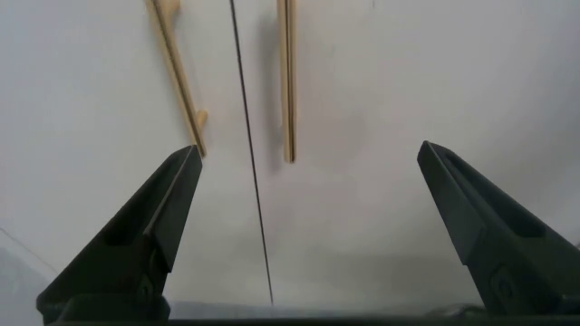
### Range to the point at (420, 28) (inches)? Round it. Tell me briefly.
Estimated at 8 inches.

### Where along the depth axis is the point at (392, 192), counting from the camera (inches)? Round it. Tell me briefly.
Roughly 12 inches.

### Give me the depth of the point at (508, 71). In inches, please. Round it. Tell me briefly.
About 8 inches from the camera.

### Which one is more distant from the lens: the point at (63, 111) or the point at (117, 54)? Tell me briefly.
The point at (63, 111) is the farther one.

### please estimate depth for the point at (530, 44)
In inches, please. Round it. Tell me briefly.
Estimated at 8 inches.

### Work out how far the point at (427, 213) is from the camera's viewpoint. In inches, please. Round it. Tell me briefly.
Around 13 inches.

